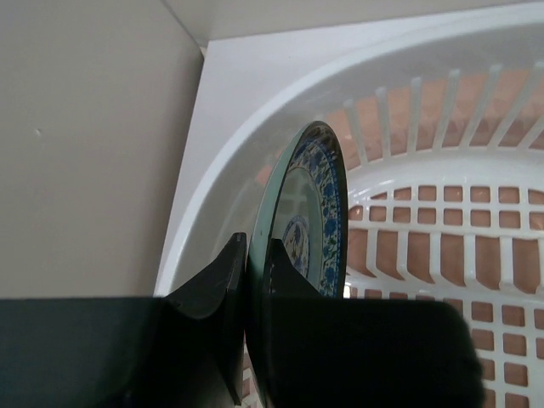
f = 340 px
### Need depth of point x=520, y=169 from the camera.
28.6 cm

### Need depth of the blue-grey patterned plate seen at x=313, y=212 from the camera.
19.0 cm

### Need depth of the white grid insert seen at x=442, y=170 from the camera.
31.1 cm

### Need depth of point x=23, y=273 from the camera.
28.1 cm

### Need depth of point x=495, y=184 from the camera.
29.6 cm

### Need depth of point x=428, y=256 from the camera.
29.3 cm

